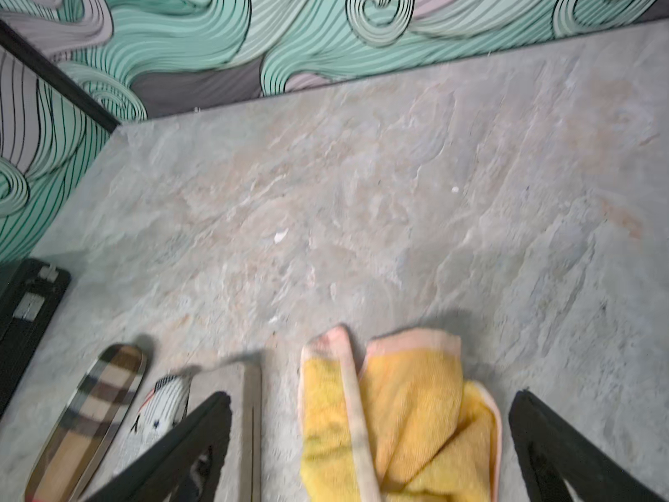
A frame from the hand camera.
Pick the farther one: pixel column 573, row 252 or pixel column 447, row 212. Pixel column 447, row 212.
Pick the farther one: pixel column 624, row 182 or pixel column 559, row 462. Pixel column 624, row 182.
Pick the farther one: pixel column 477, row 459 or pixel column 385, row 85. Pixel column 385, row 85.
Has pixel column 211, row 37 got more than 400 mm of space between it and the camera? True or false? true
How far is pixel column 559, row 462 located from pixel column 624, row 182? Close to 366 mm.
